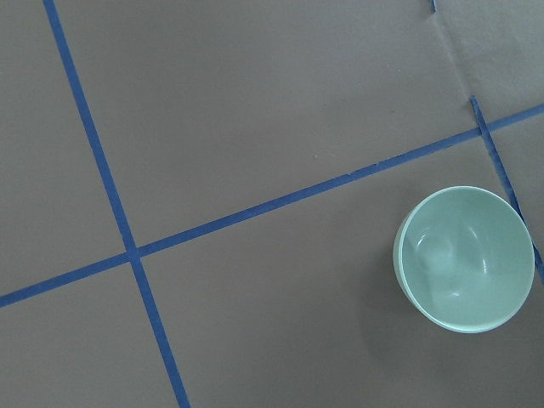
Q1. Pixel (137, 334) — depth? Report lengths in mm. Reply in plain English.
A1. Pixel (137, 334) is at a depth of 380mm.

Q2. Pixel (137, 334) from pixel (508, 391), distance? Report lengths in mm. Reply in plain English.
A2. The vector from pixel (137, 334) to pixel (508, 391) has a length of 388mm.

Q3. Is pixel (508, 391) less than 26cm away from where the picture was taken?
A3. No

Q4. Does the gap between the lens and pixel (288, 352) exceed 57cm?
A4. No

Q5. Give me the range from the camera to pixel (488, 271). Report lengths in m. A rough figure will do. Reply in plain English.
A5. The camera is separated from pixel (488, 271) by 0.41m.

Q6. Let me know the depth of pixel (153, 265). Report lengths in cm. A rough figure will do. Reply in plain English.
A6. In camera coordinates, pixel (153, 265) has a depth of 39cm.

